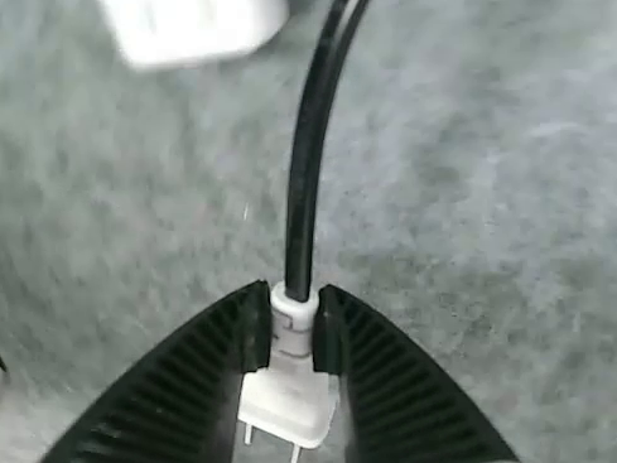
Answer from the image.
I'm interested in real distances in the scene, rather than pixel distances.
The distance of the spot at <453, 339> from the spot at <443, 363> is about 0.9 centimeters.
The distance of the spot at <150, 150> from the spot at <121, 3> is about 4.4 centimeters.
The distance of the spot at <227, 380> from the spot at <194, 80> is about 7.1 centimeters.
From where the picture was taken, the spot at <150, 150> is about 14.7 centimeters away.
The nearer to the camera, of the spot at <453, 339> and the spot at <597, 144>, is the spot at <597, 144>.
